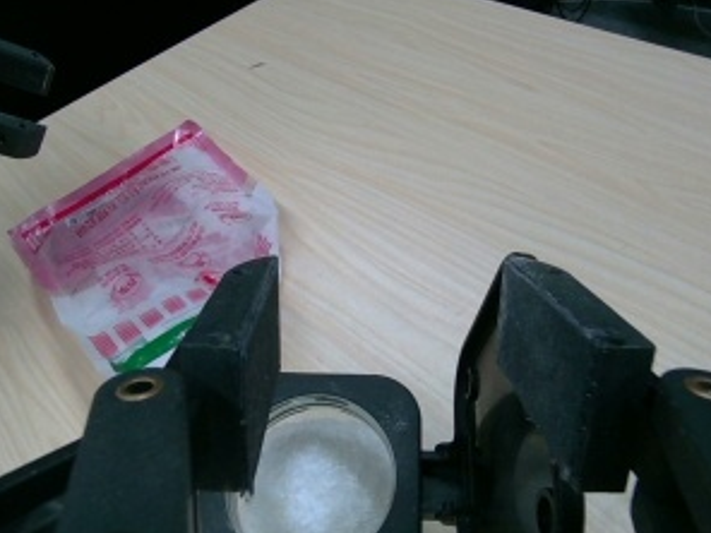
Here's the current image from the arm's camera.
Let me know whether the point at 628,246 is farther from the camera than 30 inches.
No
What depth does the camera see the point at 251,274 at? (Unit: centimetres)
Roughly 9.3 centimetres from the viewpoint.
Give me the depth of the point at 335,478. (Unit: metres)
About 0.190 metres from the camera.
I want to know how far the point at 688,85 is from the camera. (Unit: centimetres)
About 41.5 centimetres from the camera.
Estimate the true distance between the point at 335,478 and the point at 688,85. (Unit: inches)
Just about 16.4 inches.
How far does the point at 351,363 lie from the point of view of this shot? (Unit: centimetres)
I'd say 28.9 centimetres.
